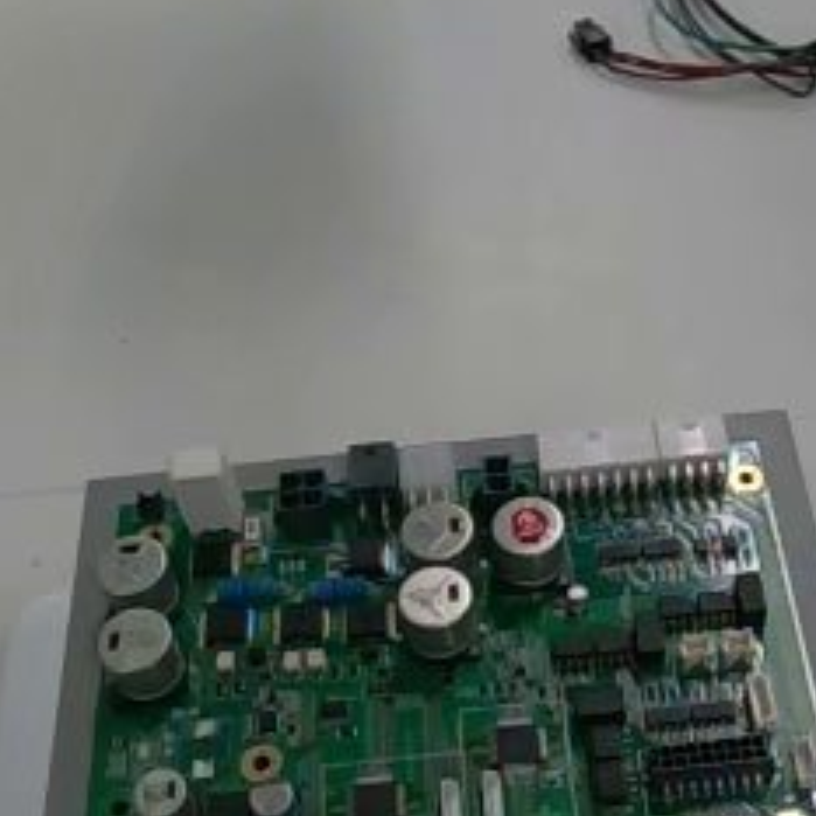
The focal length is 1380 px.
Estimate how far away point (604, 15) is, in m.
0.751
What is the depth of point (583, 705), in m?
0.319
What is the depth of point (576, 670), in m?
0.332
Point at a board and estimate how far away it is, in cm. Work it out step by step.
Location: (656, 744)
Opposite edges: (92, 753), (813, 682)
Apparent size = √((813 − 92)² + (753 − 682)²) = 724 px
Physical size ≈ 17.2 cm
Depth = focal length × physical size ÷ apparent size = 1380 × 17.2 ÷ 724 = 32.8 cm
